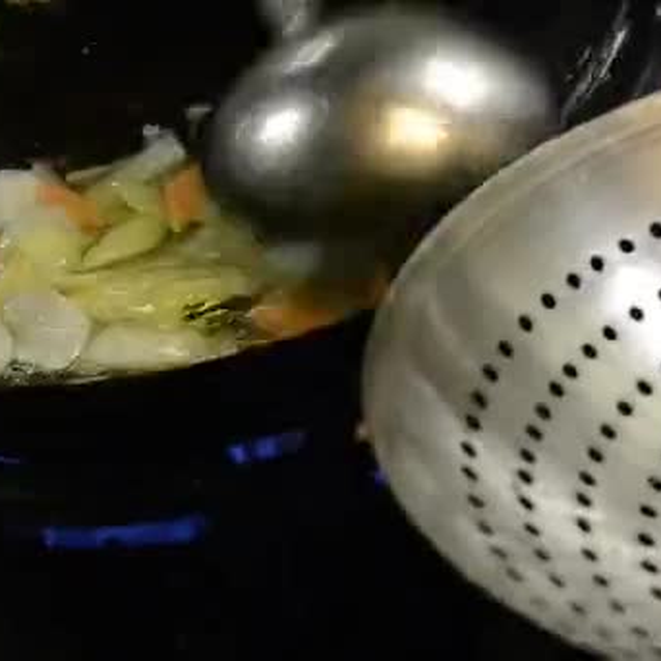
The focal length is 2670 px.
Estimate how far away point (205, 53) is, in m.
1.111
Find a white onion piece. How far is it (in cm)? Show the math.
Position in the image: (147, 348)
Opposite edges: (86, 350), (221, 348)
Span in the image = √((221 − 86)² + (350 − 348)²) = 135 px
True span ≈ 5.1 cm
Depth = focal length × true span / span in the image = 2670 × 5.1 / 135 = 100.9 cm
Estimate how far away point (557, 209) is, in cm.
79.5
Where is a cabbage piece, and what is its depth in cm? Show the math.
Position in the image: (157, 292)
Opposite edges: (64, 292), (258, 287)
Span in the image = √((258 − 64)² + (292 − 287)²) = 194 px
True span ≈ 7.4 cm
Depth = focal length × true span / span in the image = 2670 × 7.4 / 194 = 101.8 cm
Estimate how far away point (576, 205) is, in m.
0.795
